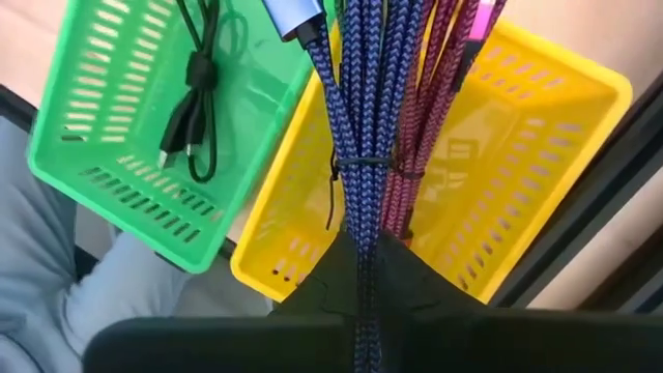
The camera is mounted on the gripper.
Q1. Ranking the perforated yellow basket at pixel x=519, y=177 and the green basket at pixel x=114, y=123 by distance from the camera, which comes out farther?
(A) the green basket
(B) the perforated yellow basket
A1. A

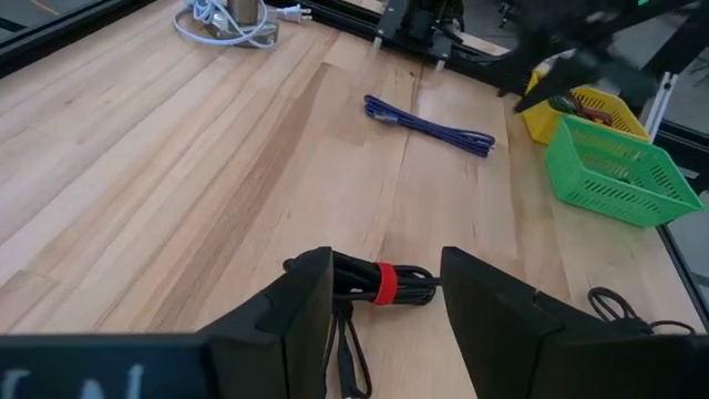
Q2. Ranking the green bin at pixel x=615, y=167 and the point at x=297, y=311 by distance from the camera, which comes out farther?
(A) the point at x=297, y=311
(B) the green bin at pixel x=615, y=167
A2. B

